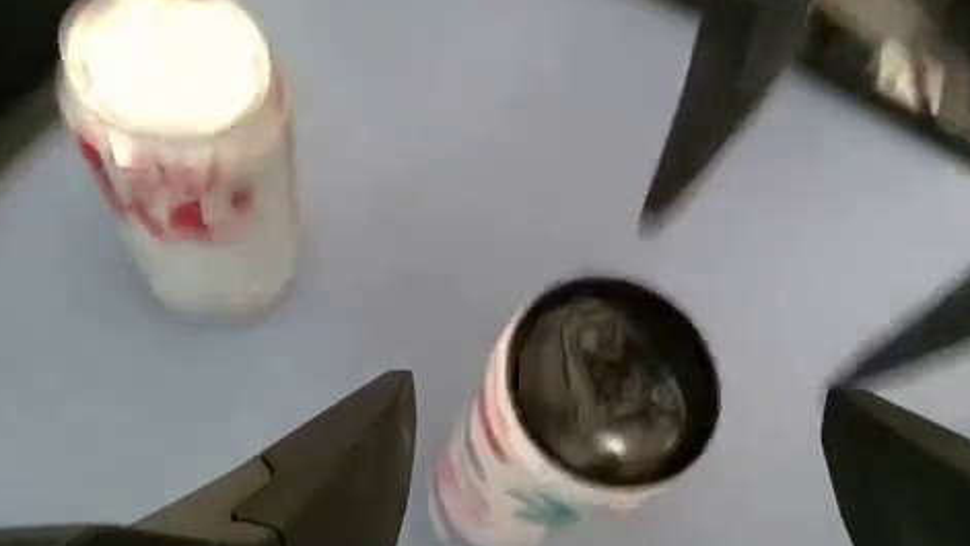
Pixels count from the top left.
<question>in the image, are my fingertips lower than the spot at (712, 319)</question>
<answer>yes</answer>
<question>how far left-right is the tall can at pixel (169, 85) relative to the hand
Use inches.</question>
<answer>5.1 left</answer>
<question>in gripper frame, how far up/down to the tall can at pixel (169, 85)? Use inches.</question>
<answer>1.9 up</answer>
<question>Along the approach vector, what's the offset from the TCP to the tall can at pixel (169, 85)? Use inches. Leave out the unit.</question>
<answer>4.5</answer>
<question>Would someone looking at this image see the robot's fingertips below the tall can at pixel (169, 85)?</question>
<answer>yes</answer>
